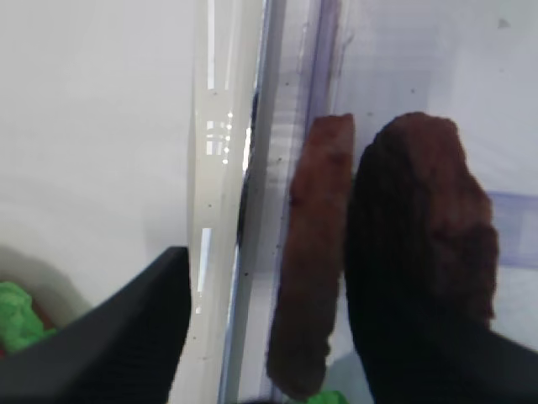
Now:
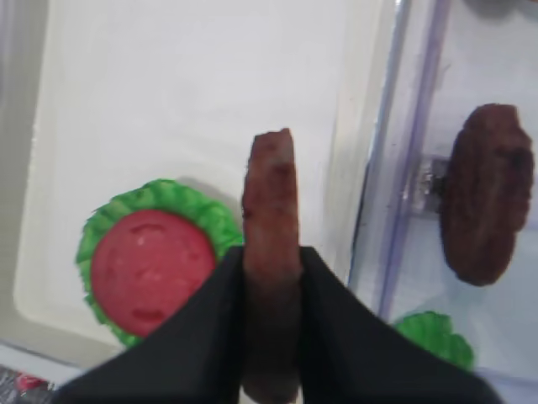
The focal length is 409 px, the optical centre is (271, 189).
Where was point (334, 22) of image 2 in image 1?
out of view
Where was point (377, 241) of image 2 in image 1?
[267, 293]
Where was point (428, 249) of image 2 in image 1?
hidden
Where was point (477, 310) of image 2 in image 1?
hidden
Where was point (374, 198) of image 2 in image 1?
[258, 236]
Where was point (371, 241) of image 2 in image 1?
[258, 294]
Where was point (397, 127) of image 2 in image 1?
[283, 134]
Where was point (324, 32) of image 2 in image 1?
out of view
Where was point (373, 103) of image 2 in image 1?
[247, 99]
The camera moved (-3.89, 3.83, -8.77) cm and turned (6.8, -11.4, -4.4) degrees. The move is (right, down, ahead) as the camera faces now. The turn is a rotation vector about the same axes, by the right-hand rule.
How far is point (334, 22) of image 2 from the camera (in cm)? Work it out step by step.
In image 1: out of view, so can't triangulate
Estimated depth ~ 26.6 cm
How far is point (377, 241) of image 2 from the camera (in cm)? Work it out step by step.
In image 1: (267, 293)
Lens distortion: small
With the camera's turn undone = (267, 293) rotated by (-6.8, 11.4, 4.4) degrees = (340, 351)
Parallax in y = 351 - 241 = 110 px
Pixels from centre = 351 - 189 = 162 px
Depth = (focal length * move down - pixels from centre * move ahead) / parallax = (409 * 3.83 - 162 * (-8.77)) / 110 = (1566.47 - (-1420.74)) / 110 = 2987.21 / 110 = 27.2 cm
